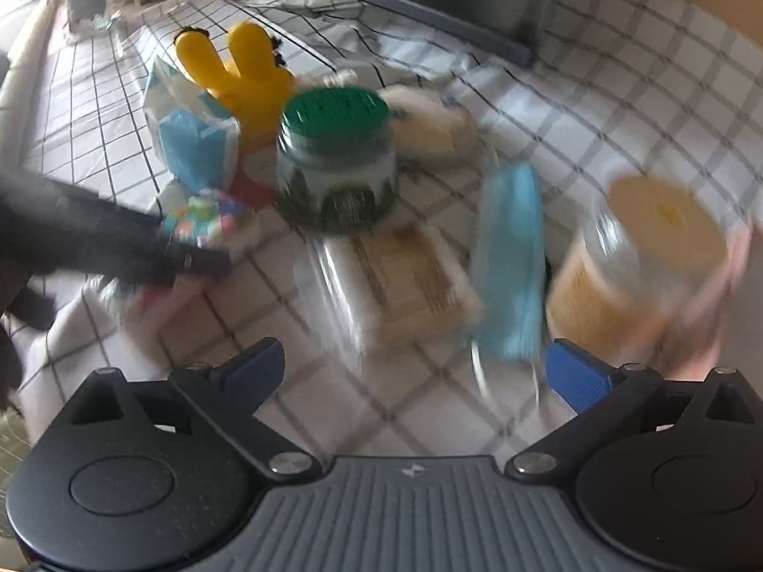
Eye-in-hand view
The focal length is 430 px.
(1) Would pulling the yellow rabbit-eared soft toy to the left bring it closer to the centre of the photo?
Solution: no
(2) If the items were listed from top to bottom as they appear in the image, would the green-lidded jar come after the yellow rabbit-eared soft toy?
Solution: yes
(3) Reading the image from its top edge downward, does the yellow rabbit-eared soft toy come after the green-lidded jar?
Solution: no
(4) Nudging the yellow rabbit-eared soft toy so it sits further from the image's vertical centre line means moving it which way, left or right?
Solution: left
